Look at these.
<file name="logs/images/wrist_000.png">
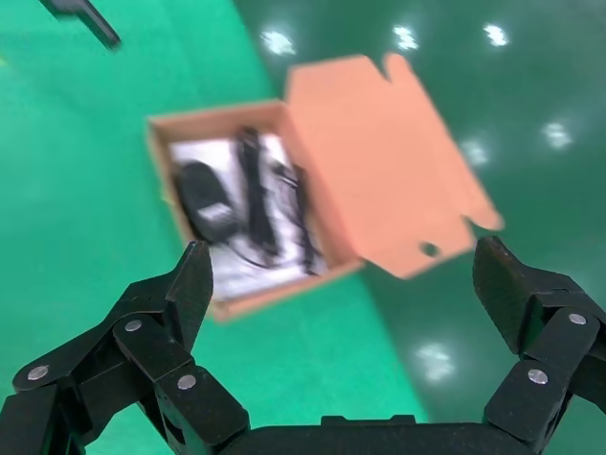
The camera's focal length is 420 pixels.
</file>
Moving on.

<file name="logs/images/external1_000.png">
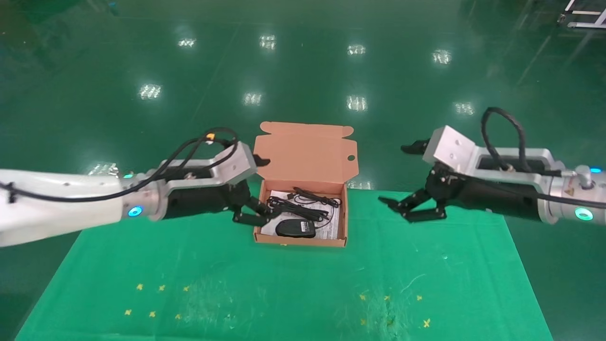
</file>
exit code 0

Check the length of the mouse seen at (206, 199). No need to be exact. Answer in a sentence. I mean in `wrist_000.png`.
The real-world length of the mouse seen at (206, 199) comes to approximately 11 centimeters.

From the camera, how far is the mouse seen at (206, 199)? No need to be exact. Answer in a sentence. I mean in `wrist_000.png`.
Judging by eye, the mouse seen at (206, 199) is 49 centimeters from the camera.

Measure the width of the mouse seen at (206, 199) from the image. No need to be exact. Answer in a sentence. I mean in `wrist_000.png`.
The width of the mouse seen at (206, 199) is 5 centimeters.

